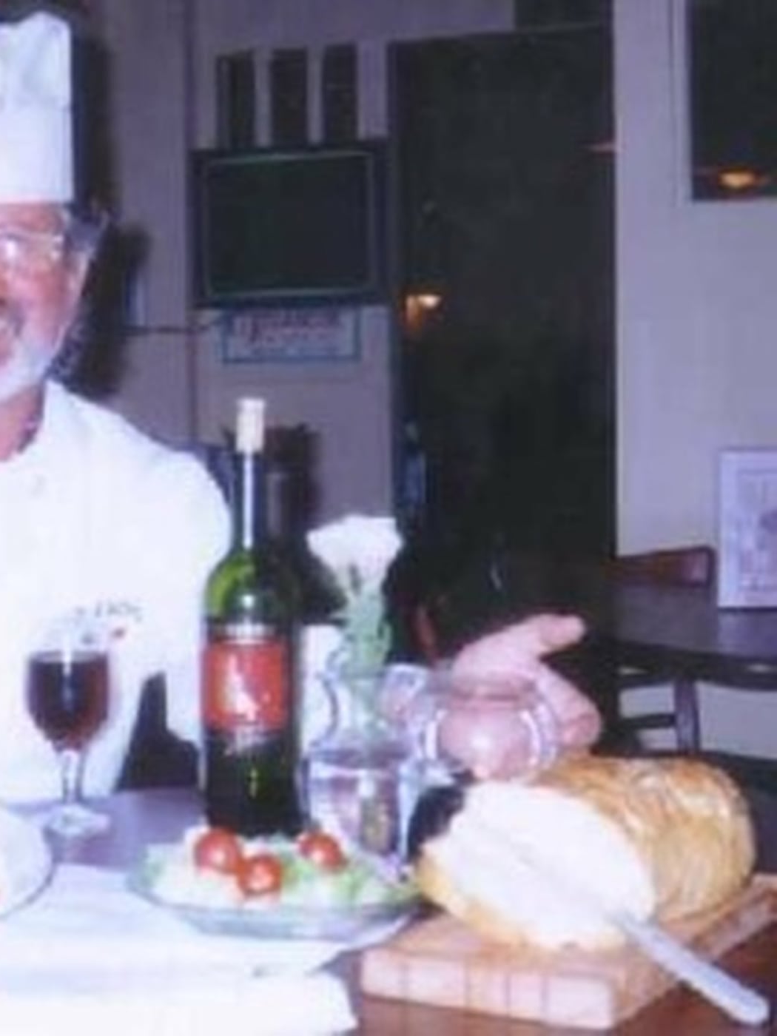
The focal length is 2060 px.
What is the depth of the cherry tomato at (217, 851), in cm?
163.3
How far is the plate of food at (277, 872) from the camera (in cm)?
160.3
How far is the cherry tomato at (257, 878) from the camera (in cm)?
161.1
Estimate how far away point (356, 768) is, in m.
1.766
